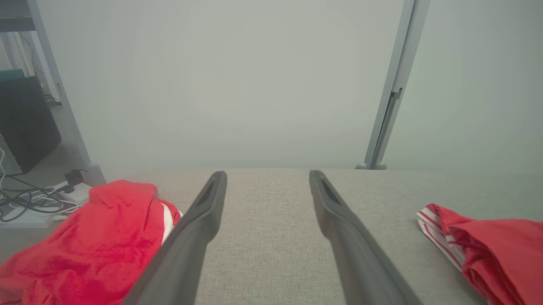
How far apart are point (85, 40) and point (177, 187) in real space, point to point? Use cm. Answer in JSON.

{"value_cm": 52.4}

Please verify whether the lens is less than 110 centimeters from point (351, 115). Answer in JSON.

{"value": true}

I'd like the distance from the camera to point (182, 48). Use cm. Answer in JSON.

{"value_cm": 55.7}

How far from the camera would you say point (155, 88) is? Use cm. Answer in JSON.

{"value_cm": 59.8}

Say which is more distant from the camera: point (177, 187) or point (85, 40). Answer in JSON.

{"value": "point (85, 40)"}

